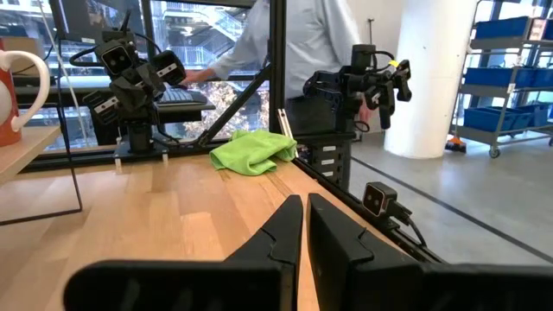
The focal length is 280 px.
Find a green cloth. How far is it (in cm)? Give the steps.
Position in the image: (243, 155)
Endpoints: (211, 152), (295, 152)
Apparent size = 295 - 211 = 84 px
True size: about 22.3 cm
Distance = focal length * true size / apparent size = 280 * 22.3 / 84 = 74.3 cm
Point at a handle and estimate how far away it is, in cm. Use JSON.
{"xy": [9, 55], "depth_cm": 30.9}
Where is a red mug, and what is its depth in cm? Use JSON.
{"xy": [12, 121], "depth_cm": 32.9}
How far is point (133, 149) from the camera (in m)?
0.718
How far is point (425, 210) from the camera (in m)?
2.376
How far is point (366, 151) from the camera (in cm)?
388.6
